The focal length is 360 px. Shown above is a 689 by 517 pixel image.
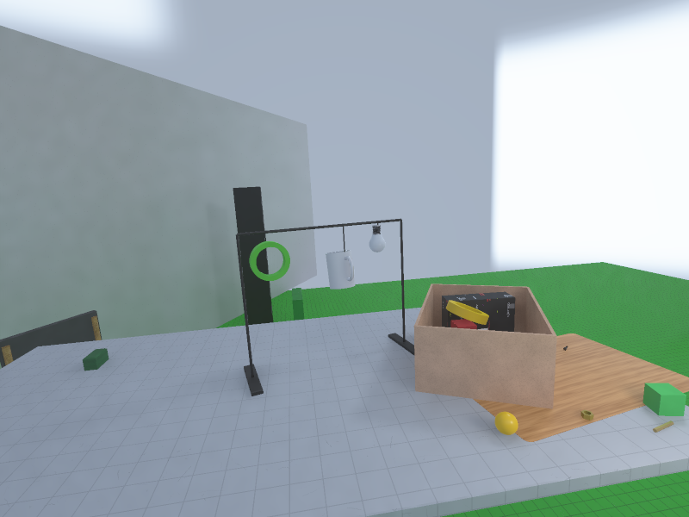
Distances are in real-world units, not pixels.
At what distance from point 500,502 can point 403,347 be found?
56.0 centimetres

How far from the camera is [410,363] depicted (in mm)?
1039

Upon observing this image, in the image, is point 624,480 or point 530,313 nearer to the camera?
point 624,480

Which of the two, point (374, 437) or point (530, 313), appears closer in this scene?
point (374, 437)

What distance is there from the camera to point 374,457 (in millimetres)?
681

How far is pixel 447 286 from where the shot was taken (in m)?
1.209

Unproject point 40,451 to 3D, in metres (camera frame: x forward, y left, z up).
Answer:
(0.749, 0.632, -0.400)

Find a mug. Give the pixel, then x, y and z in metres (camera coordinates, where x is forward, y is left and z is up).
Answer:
[340, 270], at (1.032, 0.011, -0.033)

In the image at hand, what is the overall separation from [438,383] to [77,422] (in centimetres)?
85.4

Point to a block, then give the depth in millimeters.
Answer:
(664, 399), 744 millimeters

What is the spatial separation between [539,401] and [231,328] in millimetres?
1053

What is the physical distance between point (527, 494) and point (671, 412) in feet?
1.339

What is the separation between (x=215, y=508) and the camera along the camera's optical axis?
23.07 inches

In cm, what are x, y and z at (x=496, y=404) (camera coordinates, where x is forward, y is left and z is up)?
(82.1, -34.6, -33.2)

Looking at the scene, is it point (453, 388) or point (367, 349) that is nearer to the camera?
point (453, 388)

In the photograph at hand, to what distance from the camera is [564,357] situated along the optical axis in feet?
3.358

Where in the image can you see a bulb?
[376,239]

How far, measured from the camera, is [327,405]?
33.65 inches

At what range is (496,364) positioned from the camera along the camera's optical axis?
2.676 ft

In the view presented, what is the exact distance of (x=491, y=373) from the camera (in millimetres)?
823
